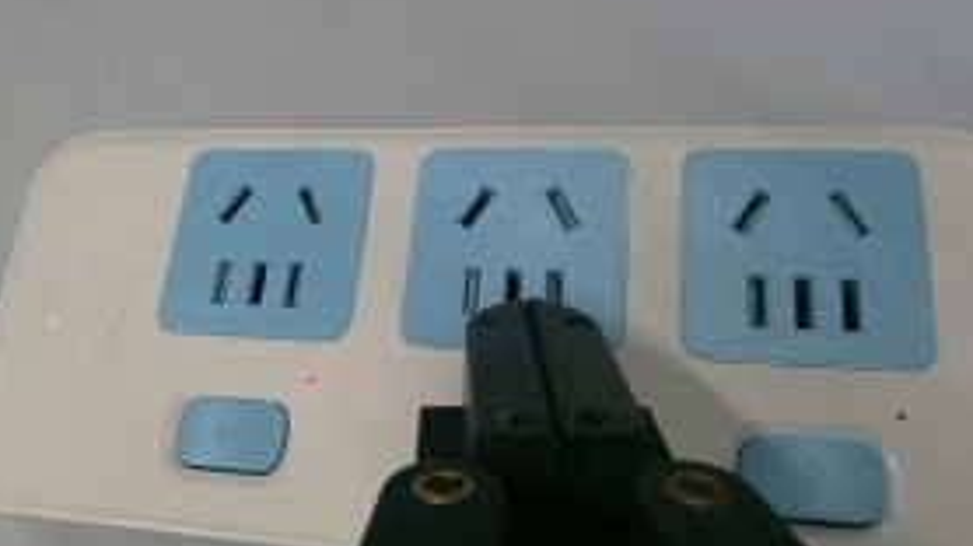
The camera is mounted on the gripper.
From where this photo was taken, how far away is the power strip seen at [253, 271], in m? The camera is 0.125 meters from the power strip seen at [253, 271].
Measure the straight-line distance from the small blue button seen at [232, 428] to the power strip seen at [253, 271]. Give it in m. roughly 0.026 meters
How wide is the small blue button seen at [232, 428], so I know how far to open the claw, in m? It measures about 0.011 meters.
